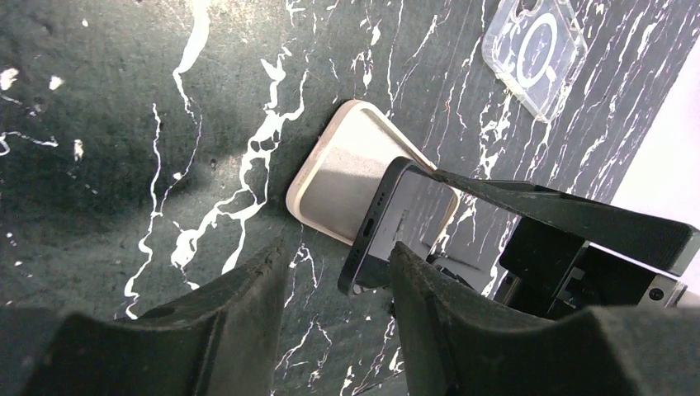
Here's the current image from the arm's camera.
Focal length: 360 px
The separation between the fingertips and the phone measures 3.8 inches.
